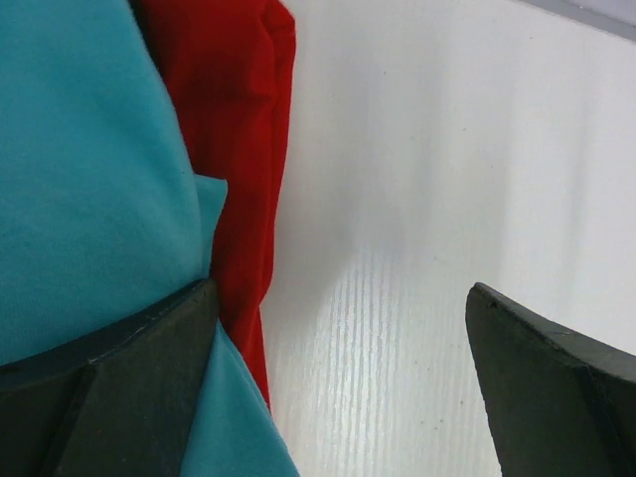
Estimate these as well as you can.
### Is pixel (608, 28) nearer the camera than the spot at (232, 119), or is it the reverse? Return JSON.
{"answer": "spot at (232, 119)"}

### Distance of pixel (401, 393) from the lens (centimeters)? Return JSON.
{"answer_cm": 20}

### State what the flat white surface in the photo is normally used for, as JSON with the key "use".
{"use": "supporting objects placed on it"}

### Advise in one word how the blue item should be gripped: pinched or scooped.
Pinched

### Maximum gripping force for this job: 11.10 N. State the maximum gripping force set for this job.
The maximum gripping force is 11.10 N.

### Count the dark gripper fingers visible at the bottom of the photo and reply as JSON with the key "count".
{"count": 2}

